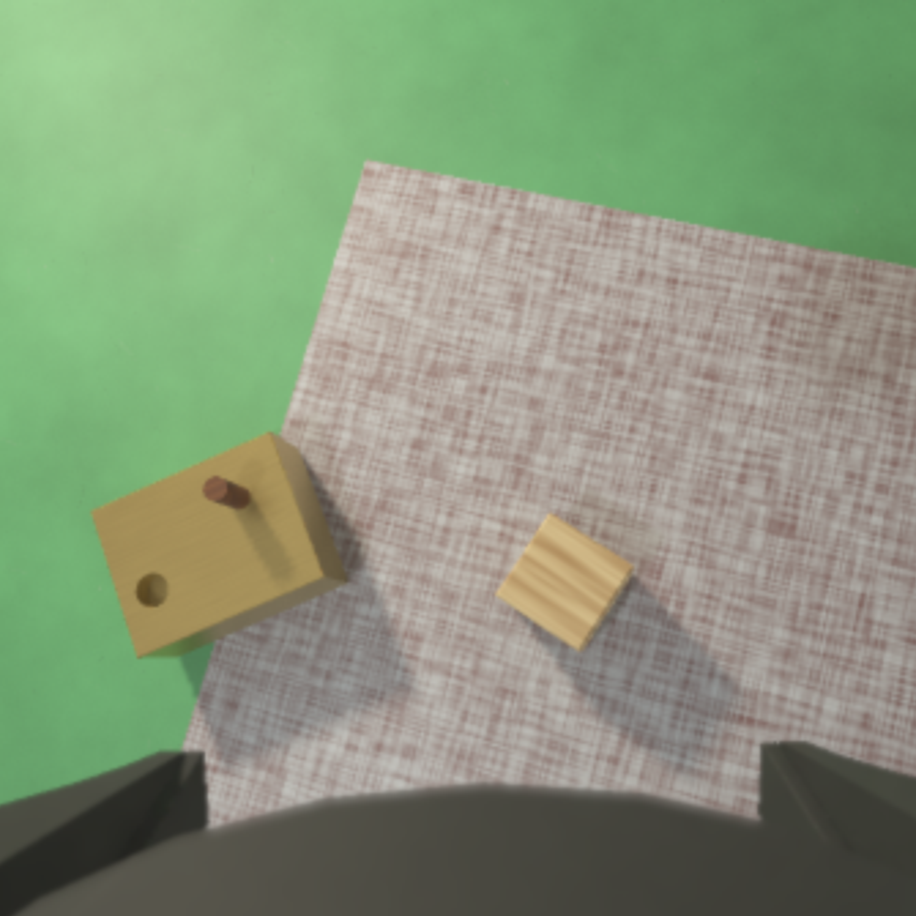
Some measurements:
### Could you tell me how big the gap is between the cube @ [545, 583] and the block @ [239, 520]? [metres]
0.062 m.

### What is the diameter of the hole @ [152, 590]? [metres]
0.013 m.

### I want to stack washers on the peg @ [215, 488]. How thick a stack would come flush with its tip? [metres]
0.021 m.

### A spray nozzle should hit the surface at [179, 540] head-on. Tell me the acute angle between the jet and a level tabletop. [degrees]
90 degrees.

